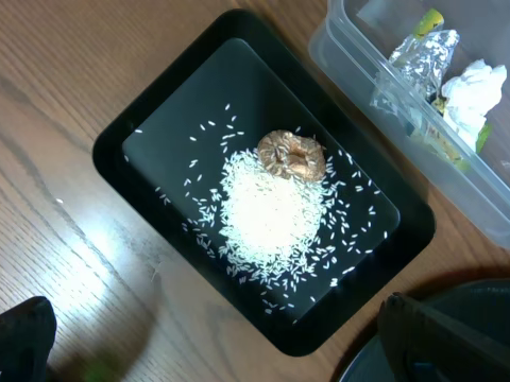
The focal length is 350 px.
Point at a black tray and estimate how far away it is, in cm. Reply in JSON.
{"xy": [238, 69], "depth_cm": 32.1}
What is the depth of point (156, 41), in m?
0.320
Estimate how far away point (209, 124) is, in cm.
32.5
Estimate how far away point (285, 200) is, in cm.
33.0
